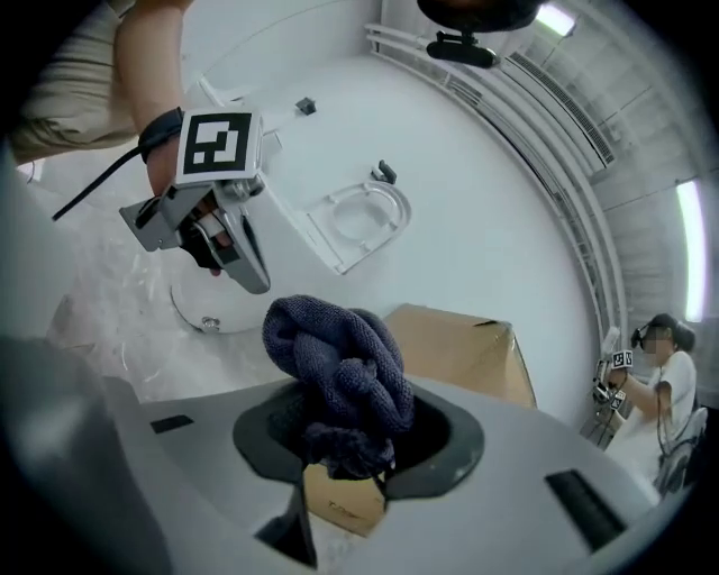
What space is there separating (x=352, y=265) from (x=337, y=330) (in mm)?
672

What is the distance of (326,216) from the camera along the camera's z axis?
74.4cm

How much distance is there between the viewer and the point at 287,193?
1.041 meters

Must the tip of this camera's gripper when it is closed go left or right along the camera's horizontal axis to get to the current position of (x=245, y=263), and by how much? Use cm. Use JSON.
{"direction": "left", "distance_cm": 10.9}

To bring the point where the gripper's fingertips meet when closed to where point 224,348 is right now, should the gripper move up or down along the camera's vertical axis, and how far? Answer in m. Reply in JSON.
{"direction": "down", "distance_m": 0.136}

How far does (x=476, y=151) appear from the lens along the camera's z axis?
106.3 centimetres

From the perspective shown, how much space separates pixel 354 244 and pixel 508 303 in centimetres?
121.5

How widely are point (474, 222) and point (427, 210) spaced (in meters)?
0.376

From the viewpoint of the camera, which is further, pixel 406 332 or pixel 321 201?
pixel 321 201

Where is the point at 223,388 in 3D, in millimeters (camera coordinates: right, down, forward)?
(-375, 269, 346)

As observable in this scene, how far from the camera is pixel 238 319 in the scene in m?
0.448

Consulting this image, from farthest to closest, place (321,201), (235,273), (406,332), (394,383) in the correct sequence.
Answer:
(321,201) > (406,332) > (235,273) > (394,383)

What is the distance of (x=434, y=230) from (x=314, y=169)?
94.9 cm

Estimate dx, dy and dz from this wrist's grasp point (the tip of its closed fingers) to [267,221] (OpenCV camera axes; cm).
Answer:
(-17.1, -18.1, 18.1)

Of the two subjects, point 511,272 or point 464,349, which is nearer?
point 464,349

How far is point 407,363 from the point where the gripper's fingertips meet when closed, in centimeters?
31.7

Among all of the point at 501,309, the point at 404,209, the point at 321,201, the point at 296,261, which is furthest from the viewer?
the point at 501,309

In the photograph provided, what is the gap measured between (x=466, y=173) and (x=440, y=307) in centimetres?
107.7

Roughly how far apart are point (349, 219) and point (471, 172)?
3.705 ft

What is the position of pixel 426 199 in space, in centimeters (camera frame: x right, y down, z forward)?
(45.0, -62.1, 105.1)

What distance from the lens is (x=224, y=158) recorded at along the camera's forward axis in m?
0.087

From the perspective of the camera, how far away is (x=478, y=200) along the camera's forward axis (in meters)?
1.055

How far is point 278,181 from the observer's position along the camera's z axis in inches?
41.10

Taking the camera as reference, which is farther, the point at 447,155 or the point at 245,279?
the point at 447,155

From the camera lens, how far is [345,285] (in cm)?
103.1

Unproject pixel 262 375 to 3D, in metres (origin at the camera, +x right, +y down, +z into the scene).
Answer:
(-0.351, 0.308, 0.515)

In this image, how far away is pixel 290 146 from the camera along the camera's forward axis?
1048 mm
